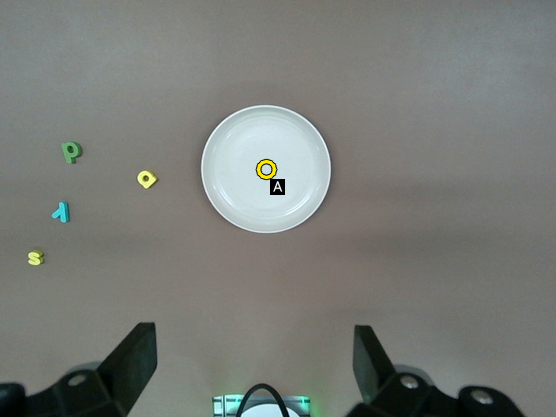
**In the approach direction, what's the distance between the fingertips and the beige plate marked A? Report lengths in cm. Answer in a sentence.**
The fingertips would draw level with the beige plate marked A after a forward move of 38.4 centimetres.

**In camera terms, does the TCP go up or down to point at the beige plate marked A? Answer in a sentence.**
To face the beige plate marked A head-on, the arm should shift in its camera frame up.

